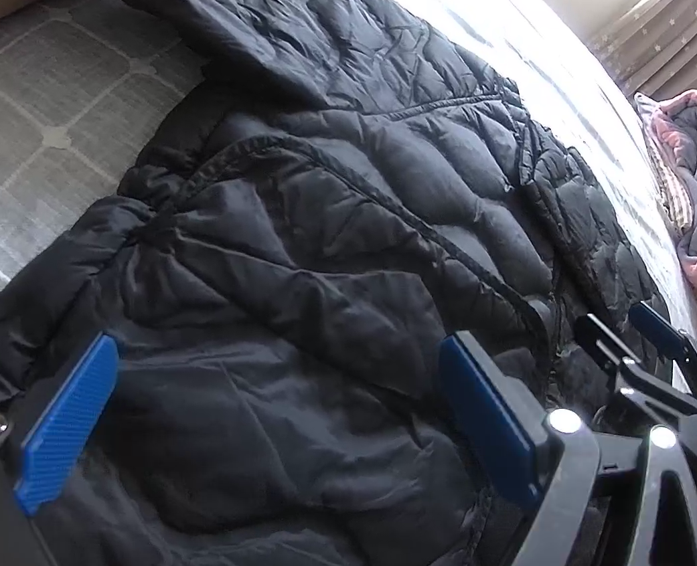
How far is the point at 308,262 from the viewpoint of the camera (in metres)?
0.166

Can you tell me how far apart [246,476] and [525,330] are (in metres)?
0.161

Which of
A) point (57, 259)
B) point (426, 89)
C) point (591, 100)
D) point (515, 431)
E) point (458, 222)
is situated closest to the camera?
point (515, 431)

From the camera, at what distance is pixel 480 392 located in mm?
93

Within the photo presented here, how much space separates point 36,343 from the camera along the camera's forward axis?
0.364 ft

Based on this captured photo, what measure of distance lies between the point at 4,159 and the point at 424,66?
0.311 m

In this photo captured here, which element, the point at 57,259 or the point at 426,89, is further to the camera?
the point at 426,89

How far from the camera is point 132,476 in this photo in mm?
111

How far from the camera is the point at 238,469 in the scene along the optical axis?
0.406ft

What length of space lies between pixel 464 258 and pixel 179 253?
13.2 centimetres

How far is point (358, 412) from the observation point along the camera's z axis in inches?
6.32

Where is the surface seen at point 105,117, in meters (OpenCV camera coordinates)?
(-0.123, -0.084, 0.171)

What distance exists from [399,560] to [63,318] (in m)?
0.161

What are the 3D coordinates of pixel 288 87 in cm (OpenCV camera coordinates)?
(-2.8, -9.9, 19.0)

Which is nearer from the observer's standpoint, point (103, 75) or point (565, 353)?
point (103, 75)

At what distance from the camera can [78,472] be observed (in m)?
0.104

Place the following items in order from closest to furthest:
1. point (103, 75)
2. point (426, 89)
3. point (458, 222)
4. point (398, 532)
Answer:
point (398, 532) < point (103, 75) < point (458, 222) < point (426, 89)

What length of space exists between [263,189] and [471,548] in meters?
0.196

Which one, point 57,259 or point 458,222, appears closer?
point 57,259

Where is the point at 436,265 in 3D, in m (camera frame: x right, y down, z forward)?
(0.041, -0.008, 0.188)

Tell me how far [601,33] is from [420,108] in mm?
2384

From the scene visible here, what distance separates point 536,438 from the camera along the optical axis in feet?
0.238

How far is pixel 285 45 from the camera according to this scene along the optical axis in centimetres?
20.2
